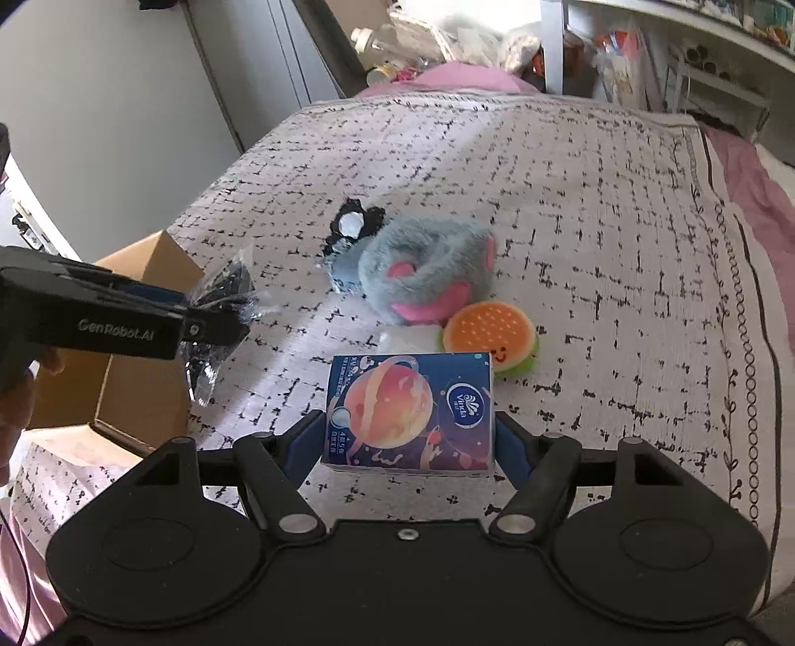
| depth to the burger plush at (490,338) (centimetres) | 22.4 |
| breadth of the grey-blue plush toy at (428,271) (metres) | 0.093 |
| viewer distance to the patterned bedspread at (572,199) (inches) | 13.3 |
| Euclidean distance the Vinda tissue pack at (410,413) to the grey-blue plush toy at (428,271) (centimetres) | 11.5 |
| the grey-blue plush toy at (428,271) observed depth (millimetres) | 227 |
